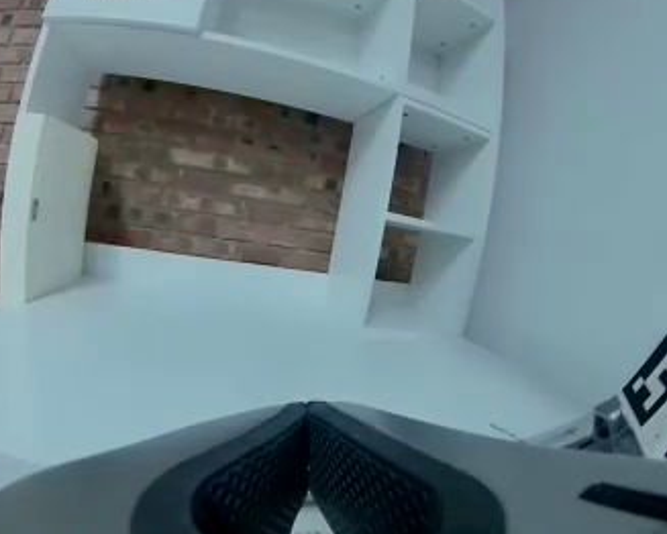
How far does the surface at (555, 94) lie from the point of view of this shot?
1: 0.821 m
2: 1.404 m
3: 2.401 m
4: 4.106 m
1: 0.821 m

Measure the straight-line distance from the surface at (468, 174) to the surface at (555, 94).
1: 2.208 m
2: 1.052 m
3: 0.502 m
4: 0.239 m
3: 0.502 m

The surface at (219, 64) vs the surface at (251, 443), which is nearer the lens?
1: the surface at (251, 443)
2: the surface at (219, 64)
1: the surface at (251, 443)

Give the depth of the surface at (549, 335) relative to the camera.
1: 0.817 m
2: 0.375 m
1: 0.817 m

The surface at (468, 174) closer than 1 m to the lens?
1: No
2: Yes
2: Yes

